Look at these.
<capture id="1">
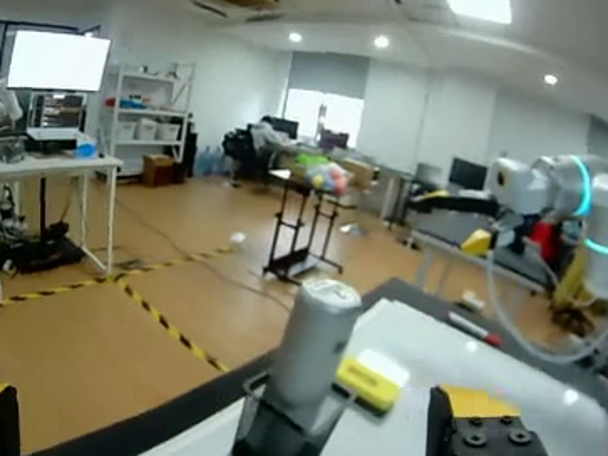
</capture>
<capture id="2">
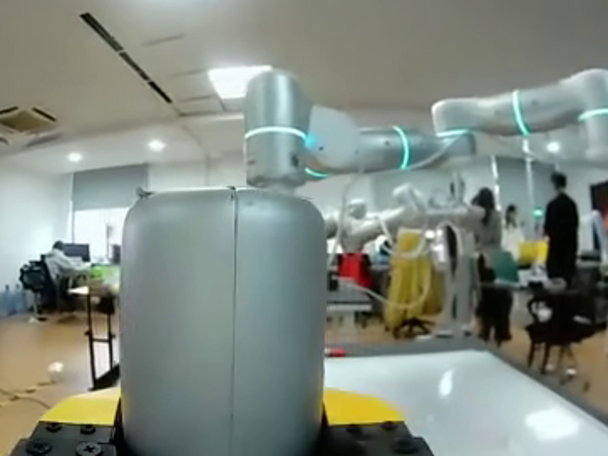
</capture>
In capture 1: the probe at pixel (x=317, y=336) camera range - 0.24m
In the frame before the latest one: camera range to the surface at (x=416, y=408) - 0.43m
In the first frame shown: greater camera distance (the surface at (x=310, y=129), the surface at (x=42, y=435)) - The surface at (x=310, y=129)
